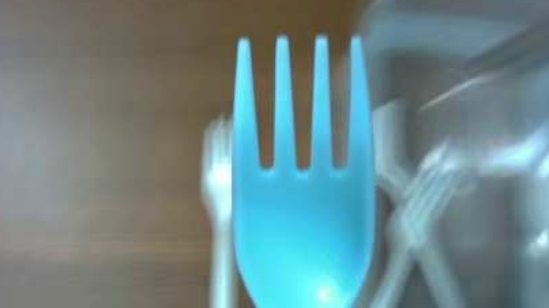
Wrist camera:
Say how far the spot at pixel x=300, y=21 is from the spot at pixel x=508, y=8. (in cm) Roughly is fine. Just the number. 15
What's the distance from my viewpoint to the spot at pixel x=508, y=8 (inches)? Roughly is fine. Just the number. 12
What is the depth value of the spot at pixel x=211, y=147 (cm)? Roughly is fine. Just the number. 30
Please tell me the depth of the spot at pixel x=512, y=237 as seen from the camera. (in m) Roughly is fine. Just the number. 0.31
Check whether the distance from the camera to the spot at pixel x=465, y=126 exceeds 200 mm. yep
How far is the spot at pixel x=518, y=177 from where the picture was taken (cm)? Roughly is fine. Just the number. 31
